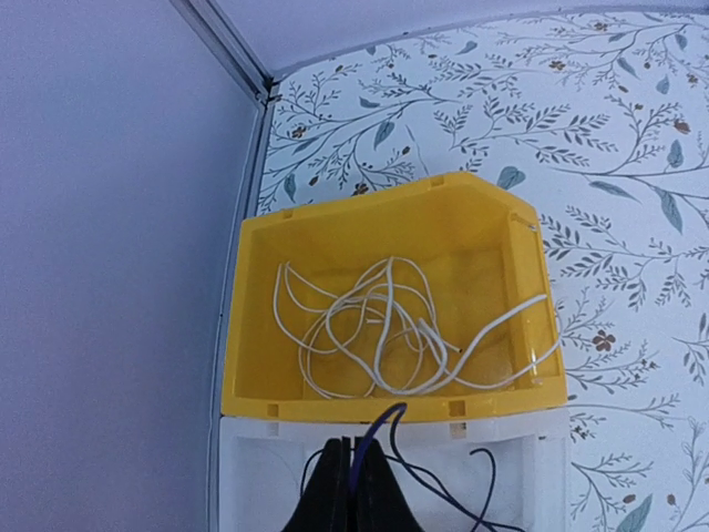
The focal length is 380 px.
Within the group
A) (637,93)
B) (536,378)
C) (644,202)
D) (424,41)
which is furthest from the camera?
(424,41)

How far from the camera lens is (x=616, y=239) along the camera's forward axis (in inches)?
8.44

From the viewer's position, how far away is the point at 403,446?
14.9 centimetres

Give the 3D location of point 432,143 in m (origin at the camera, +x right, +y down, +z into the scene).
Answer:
(0.067, -0.097, 0.297)

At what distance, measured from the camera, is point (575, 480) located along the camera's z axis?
0.562ft

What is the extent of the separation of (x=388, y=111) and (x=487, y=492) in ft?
1.029

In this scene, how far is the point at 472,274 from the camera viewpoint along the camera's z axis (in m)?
0.242

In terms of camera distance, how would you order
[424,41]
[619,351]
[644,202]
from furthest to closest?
[424,41]
[644,202]
[619,351]

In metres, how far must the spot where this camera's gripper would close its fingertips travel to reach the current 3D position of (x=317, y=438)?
0.077

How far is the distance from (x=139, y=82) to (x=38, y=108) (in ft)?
0.365

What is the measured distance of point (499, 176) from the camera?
26.4cm

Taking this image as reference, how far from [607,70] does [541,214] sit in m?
0.176

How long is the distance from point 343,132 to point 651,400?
0.326m

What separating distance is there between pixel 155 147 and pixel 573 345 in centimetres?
36.5

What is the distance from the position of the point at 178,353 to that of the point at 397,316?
199 millimetres

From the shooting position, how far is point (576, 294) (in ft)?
0.702

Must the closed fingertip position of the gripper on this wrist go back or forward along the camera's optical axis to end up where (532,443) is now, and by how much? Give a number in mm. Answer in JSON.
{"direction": "forward", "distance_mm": 61}

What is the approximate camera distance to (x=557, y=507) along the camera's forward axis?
0.467 ft

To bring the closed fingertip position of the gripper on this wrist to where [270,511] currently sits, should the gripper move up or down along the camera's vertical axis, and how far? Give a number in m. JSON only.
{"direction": "down", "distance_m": 0.092}

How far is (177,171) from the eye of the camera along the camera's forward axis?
329mm

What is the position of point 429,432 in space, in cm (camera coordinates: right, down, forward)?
(3.3, 7.3, 14.6)

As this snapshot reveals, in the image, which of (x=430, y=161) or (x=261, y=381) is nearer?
(x=261, y=381)

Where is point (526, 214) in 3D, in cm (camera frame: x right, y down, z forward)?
(10.3, -2.7, 20.5)

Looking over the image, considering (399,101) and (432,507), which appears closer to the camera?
(432,507)

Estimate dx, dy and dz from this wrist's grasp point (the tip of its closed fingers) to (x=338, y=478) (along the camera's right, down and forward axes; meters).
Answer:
(-0.003, -0.005, -0.022)

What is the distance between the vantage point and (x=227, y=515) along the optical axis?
16.0 centimetres
